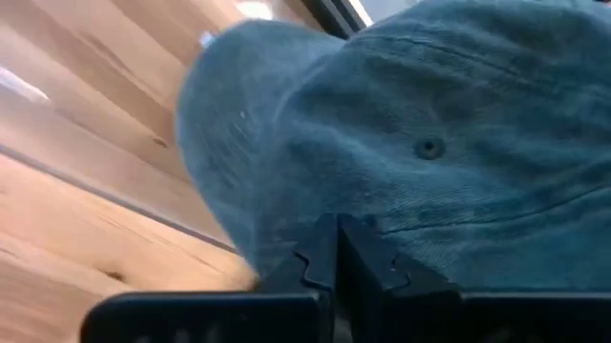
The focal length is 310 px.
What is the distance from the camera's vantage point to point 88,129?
176 millimetres

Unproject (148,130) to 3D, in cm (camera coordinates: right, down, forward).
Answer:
(-10.1, -2.7, 19.1)

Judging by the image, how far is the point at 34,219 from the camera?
0.558 feet

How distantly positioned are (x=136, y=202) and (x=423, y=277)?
0.189m

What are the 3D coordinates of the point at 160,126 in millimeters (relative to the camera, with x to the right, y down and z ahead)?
(-95, -30, 195)

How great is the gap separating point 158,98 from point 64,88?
0.046 metres

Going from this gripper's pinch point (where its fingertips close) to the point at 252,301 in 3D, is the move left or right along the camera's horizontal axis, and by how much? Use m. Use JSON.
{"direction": "left", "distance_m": 0.017}

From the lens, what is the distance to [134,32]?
0.179 meters

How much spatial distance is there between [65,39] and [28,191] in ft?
0.278

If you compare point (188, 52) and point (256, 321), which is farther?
point (188, 52)

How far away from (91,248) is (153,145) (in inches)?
2.84

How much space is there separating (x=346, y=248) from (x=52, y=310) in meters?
0.199

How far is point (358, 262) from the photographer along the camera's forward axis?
0.074 metres

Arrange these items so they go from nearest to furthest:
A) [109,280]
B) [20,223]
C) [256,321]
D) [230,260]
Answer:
[256,321], [20,223], [109,280], [230,260]

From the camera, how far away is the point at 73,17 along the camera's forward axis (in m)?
0.164

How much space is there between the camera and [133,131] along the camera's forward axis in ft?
0.614

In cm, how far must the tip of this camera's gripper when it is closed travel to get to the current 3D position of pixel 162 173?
14.3

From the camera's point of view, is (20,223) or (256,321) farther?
(20,223)

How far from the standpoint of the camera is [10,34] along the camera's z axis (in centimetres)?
15.2

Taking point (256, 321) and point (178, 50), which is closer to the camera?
point (256, 321)

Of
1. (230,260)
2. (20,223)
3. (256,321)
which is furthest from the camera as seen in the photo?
(230,260)

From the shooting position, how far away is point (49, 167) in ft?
0.556

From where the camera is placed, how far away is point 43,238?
0.173 metres

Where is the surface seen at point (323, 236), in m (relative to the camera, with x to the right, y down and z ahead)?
(0.003, 0.017, 0.085)

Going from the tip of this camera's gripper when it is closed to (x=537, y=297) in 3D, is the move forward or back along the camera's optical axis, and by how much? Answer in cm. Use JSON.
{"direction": "back", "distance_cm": 7.4}

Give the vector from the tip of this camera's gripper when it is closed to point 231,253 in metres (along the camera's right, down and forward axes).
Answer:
(-0.071, 0.043, 0.126)

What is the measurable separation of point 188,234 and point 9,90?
4.91 inches
